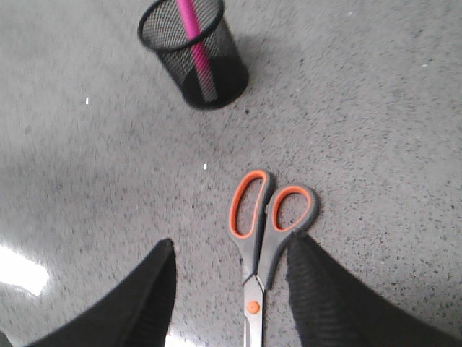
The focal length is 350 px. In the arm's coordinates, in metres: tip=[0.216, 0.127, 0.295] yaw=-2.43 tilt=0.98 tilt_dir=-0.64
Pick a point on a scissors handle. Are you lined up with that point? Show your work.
Scissors handle: at (276, 235)
Spot straight below the gripper: (313, 334)
Gap right in the picture: about -0.018 m
Gap up in the picture: about 0.075 m
Picture right, in the arm's axes = (cos(yaw), sin(yaw)) = (cos(-2.43), sin(-2.43)) = (-0.757, -0.653)
Picture up, in the arm's axes = (-sin(yaw), cos(yaw)) = (0.653, -0.757)
Move = gap right * picture right + gap up * picture up = -0.018 * (-0.757, -0.653) + 0.075 * (0.653, -0.757) = (0.063, -0.045) m
New position = tip + move = (0.216, 0.127) + (0.063, -0.045) = (0.279, 0.082) m
Distance to move = sqrt(0.063^2 + (-0.045)^2) = 0.077 m
Lined up (within 0.02 m)? 0.077 >= 0.02, so no
